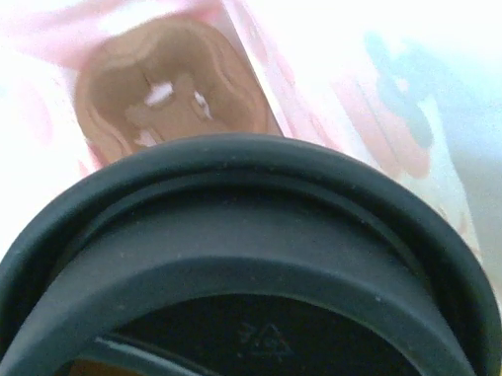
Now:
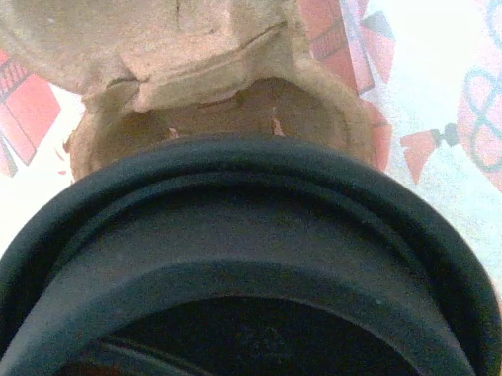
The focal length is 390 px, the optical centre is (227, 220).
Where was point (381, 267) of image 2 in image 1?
on the gripper
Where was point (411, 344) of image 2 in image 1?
on the gripper
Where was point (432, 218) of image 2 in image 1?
on the gripper
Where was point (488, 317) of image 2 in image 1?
on the gripper
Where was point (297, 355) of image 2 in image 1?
moved
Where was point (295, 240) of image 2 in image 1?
on the gripper
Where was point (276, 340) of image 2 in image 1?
moved
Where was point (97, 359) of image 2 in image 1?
on the gripper
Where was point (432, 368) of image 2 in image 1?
on the gripper
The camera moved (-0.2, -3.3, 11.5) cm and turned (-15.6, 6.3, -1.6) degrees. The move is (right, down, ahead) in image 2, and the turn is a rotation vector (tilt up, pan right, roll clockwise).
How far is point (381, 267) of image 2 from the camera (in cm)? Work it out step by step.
In image 1: it moves with the camera, so can't triangulate
Depth ≈ 6.5 cm
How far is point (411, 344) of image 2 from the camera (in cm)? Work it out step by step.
In image 1: it moves with the camera, so can't triangulate
Depth ≈ 6.1 cm
